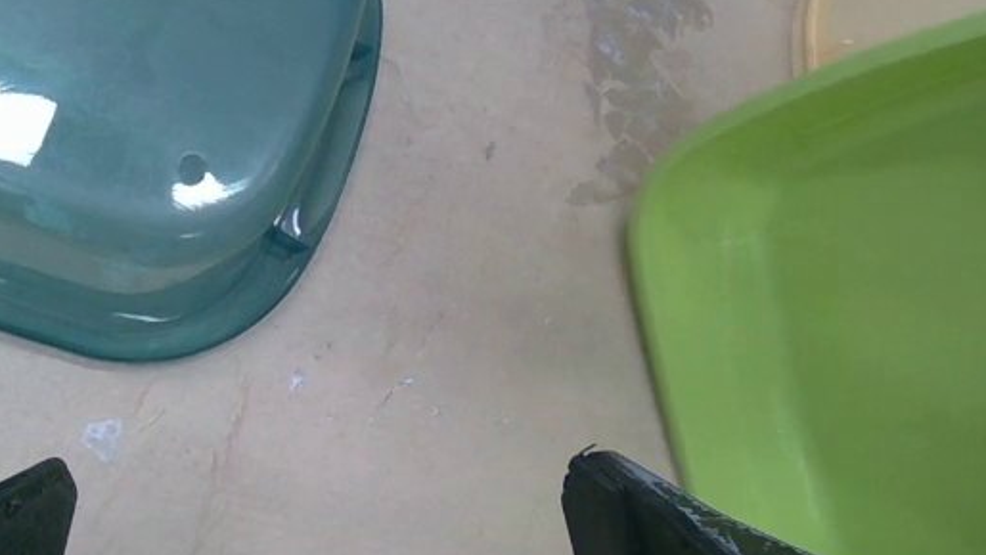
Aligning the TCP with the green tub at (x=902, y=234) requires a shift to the right.
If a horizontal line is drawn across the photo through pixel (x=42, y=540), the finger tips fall above it.
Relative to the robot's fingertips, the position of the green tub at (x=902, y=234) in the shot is higher.
